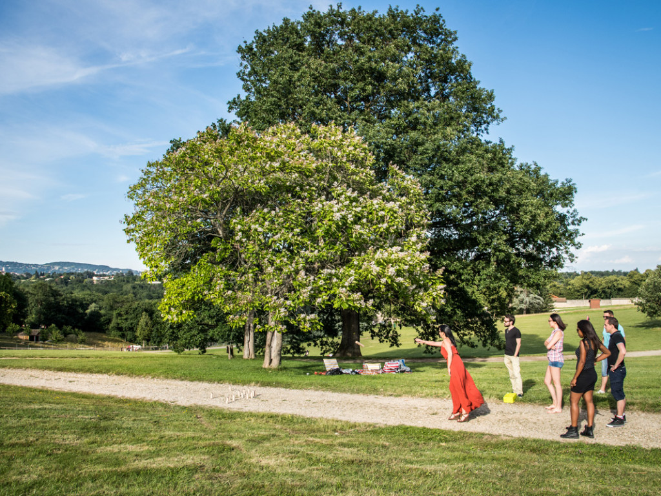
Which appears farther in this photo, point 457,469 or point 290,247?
point 290,247

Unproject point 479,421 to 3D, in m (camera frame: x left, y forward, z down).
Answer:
(-3.22, 10.43, 3.75)

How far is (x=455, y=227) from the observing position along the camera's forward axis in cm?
2509

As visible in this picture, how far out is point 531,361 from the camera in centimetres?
2742

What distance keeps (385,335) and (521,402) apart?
18258 mm

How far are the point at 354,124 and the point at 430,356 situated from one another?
69.7ft

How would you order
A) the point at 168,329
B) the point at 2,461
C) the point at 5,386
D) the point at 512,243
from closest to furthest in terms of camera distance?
the point at 2,461 < the point at 5,386 < the point at 512,243 < the point at 168,329

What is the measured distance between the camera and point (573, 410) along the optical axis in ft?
28.9

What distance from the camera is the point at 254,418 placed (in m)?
10.9

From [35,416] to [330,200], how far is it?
1288 cm

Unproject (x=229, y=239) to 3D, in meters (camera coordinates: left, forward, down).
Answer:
(4.16, 19.84, -0.36)

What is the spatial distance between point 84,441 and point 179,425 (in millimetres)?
2117

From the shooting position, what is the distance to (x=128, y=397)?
14.2 metres

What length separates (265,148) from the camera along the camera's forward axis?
18.8 metres

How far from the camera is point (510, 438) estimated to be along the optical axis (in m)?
8.82

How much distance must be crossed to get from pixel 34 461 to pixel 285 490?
3.54m

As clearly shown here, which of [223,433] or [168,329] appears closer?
[223,433]

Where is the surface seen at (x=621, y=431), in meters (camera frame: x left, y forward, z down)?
(-5.65, 9.35, 3.55)

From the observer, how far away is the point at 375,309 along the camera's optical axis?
22.9 meters

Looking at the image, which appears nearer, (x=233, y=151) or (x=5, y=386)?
(x=5, y=386)

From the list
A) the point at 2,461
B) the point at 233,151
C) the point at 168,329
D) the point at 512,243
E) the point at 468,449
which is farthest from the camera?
the point at 168,329

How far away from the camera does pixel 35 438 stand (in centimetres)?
766

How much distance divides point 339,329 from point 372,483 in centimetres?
3184
